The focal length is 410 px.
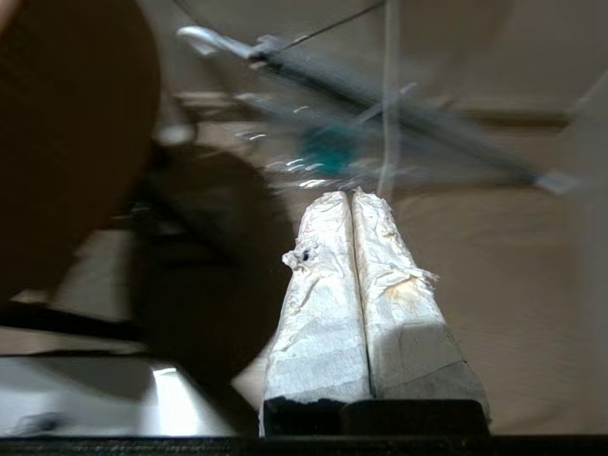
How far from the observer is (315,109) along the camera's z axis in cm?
73.2

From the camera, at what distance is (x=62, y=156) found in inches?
10.50

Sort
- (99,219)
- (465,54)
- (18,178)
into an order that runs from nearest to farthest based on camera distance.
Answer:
1. (18,178)
2. (99,219)
3. (465,54)

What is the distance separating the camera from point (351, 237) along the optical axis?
10.3 cm

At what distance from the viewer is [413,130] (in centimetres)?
71.3

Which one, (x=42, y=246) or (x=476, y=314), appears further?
(x=476, y=314)

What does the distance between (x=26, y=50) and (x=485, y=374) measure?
768 millimetres

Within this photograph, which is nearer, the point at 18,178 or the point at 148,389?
the point at 18,178

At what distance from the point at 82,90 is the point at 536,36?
606 mm

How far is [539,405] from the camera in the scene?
0.688 m

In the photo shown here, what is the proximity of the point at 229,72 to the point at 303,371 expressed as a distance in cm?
74.1

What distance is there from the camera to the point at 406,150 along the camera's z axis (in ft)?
2.466

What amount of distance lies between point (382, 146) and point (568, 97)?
1.089 feet

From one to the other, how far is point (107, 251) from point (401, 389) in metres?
0.834

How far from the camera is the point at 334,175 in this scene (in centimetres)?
78.5

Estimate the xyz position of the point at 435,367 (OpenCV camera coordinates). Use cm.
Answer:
(2.3, 2.5, 7.1)

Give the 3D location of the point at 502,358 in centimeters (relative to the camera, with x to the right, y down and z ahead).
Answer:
(35.1, 23.0, 71.4)

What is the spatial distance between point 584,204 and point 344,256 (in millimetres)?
788

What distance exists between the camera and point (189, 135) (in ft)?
2.807

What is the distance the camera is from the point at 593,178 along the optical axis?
68.6 cm

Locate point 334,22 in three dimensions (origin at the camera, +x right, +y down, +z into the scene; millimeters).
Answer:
(44, -298, 595)

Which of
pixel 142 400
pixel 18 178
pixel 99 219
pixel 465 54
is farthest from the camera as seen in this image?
pixel 465 54

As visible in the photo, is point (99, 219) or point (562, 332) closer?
point (99, 219)
